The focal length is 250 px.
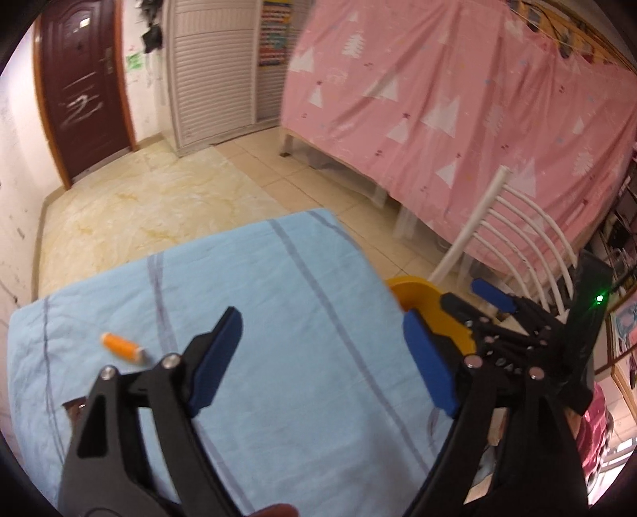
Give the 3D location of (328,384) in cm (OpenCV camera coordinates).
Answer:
(0.6, 12.1, 19.9)

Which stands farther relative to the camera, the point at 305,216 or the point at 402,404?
the point at 305,216

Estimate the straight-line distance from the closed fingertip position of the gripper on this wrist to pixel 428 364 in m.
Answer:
0.06

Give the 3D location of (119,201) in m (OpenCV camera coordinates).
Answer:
(-1.480, -0.362, 1.313)

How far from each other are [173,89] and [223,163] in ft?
2.49

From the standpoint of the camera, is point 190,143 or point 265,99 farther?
point 265,99

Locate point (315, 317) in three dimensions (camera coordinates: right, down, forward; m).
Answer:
(-0.007, 0.067, 0.242)

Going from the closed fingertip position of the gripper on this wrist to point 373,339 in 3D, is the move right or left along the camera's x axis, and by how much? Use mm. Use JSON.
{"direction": "right", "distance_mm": 52}

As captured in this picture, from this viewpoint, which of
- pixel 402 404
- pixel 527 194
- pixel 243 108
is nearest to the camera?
pixel 402 404

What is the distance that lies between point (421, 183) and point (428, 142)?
0.22 meters

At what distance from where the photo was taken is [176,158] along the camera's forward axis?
5.576 feet

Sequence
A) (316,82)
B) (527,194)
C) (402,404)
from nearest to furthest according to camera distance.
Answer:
(402,404) → (527,194) → (316,82)

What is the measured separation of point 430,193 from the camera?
1149 millimetres

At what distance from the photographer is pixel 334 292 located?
0.864 ft

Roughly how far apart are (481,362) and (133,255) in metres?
1.50

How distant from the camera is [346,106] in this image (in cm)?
126.3

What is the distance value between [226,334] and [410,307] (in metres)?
0.45

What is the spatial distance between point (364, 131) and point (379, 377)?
4.424 ft

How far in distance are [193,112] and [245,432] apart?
2100 millimetres

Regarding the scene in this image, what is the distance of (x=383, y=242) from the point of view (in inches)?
55.11

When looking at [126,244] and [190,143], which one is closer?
[126,244]

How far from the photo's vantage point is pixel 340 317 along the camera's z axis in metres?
0.25

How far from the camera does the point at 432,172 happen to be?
1.11 metres

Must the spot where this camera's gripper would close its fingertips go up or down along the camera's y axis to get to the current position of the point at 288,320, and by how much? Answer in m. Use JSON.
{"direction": "down", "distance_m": 0.034}

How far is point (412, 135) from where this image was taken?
3.664ft

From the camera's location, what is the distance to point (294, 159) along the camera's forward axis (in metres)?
1.85

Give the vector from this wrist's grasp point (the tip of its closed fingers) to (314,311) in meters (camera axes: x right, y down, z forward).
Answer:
(-0.007, 0.027, 0.116)
